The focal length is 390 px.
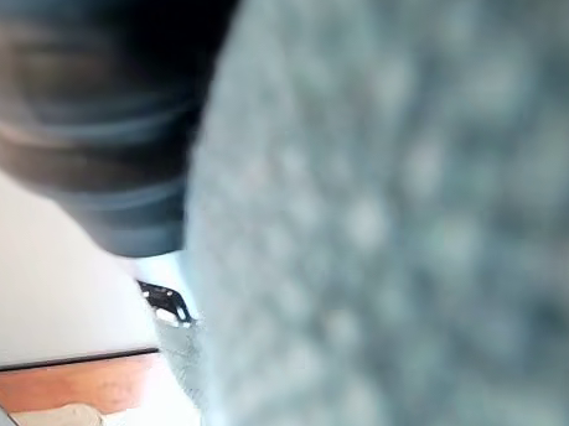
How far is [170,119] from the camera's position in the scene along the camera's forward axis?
0.068 meters

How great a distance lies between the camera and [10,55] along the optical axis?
70mm

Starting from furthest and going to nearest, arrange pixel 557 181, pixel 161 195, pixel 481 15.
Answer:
pixel 161 195, pixel 557 181, pixel 481 15

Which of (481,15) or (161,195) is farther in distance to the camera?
(161,195)

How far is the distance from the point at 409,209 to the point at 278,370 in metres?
0.027

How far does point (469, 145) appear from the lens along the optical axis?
0.208 feet

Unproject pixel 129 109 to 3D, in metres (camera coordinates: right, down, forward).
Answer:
(-0.026, -0.017, 0.065)

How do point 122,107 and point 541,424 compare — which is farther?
point 122,107

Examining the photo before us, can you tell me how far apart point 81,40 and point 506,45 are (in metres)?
0.065

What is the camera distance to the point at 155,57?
61 mm

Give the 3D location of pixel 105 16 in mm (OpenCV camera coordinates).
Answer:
(-29, -32, 62)

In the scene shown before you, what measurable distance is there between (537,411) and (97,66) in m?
0.080

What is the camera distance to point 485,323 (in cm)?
4.5

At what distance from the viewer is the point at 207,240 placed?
0.061 meters

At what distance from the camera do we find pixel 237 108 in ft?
0.206

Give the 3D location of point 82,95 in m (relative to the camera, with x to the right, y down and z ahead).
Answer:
(-0.038, -0.022, 0.071)

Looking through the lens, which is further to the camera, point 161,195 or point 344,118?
point 161,195

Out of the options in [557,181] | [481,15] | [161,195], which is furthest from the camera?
[161,195]

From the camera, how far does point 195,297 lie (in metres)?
0.066

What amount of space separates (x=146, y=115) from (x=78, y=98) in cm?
1.7

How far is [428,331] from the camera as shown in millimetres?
49

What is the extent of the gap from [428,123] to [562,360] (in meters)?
0.028
